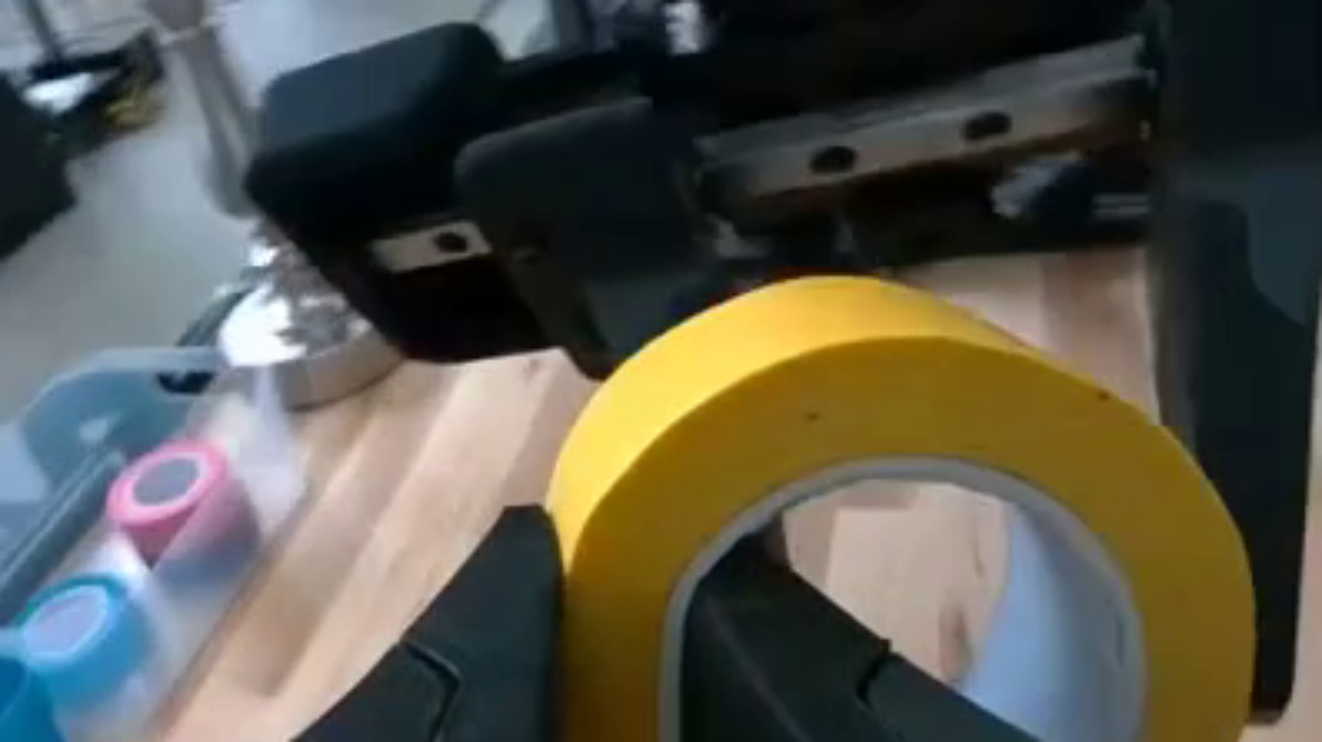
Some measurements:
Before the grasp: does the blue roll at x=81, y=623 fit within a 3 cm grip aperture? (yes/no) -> no
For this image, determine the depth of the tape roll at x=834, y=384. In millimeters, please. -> 85 mm
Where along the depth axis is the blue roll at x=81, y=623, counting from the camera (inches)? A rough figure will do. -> 19 in
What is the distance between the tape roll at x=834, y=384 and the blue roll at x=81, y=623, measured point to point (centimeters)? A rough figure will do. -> 46 cm
